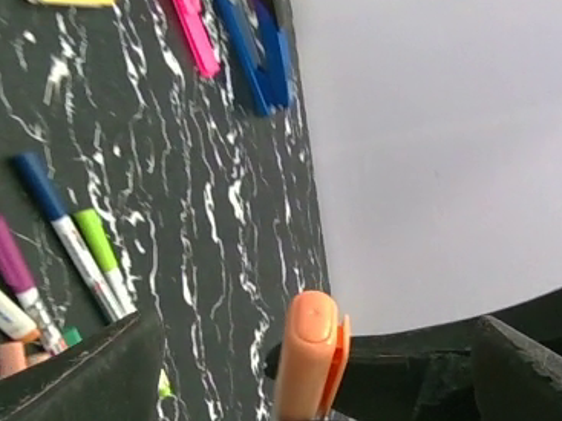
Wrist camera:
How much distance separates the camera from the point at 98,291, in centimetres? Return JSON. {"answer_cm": 37.1}
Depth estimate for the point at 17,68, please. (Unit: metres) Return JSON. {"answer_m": 0.354}
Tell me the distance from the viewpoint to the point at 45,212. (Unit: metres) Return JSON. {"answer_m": 0.349}
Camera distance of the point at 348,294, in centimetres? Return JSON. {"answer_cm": 82.0}
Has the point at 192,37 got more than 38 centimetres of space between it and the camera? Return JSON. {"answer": true}
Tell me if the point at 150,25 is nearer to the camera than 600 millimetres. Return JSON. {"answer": true}
